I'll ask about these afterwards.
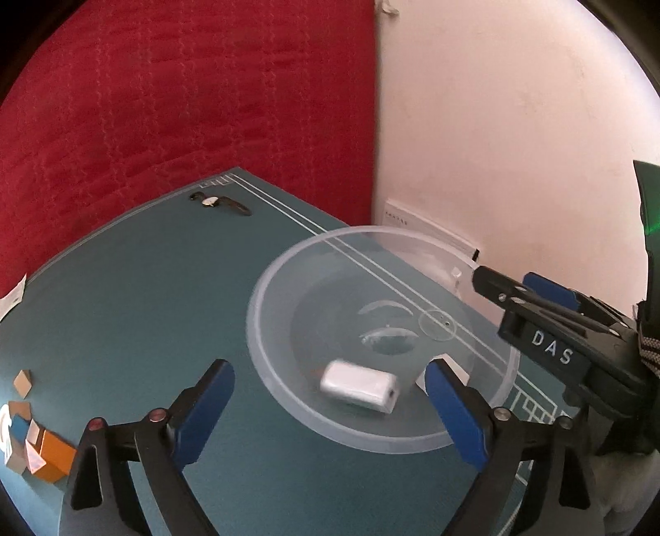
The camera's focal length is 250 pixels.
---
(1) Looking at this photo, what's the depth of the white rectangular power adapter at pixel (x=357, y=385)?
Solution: 15.2 cm
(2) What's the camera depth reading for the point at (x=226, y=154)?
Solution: 52.3 cm
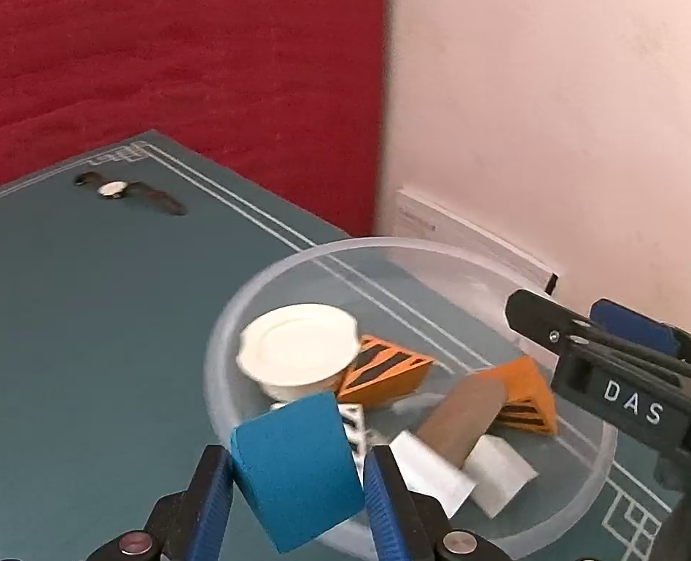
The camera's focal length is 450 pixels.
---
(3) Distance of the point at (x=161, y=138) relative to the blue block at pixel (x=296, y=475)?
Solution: 58.6 cm
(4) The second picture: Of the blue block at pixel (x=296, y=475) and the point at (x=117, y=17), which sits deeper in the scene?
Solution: The point at (x=117, y=17)
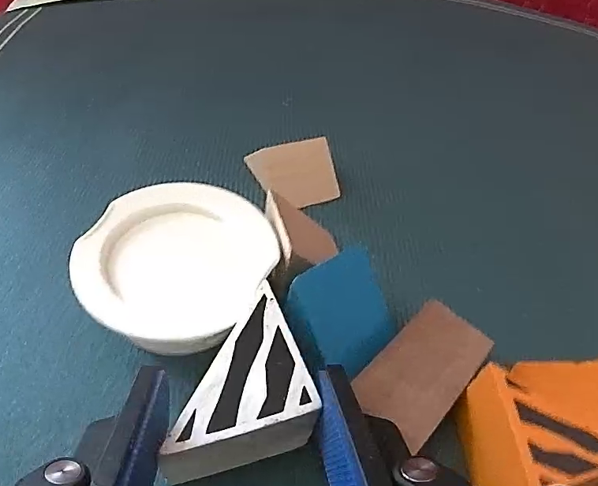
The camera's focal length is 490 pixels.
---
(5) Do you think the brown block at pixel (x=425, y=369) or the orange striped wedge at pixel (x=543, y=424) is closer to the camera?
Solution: The orange striped wedge
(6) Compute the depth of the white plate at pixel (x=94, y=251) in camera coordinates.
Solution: 14.5 cm
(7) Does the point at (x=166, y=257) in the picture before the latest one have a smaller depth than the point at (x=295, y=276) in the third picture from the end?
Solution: No
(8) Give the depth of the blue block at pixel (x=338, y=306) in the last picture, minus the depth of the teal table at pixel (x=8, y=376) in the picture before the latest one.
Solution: -8.1 cm
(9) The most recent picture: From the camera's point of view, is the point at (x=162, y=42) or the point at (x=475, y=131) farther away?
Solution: The point at (x=162, y=42)
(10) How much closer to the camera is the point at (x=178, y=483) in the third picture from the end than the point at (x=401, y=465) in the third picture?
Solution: 4.2 cm
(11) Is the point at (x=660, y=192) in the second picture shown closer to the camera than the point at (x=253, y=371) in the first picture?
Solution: No
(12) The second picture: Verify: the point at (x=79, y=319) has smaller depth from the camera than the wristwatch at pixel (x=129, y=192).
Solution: Yes
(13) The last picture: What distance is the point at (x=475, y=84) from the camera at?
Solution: 31.8 cm
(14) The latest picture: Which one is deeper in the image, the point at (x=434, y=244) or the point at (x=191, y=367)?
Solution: The point at (x=434, y=244)
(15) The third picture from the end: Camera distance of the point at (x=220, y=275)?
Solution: 27.0 cm
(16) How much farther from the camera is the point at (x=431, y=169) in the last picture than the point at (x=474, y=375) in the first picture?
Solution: 5.4 cm
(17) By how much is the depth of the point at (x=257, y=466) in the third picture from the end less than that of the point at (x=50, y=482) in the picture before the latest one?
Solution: 4.3 cm
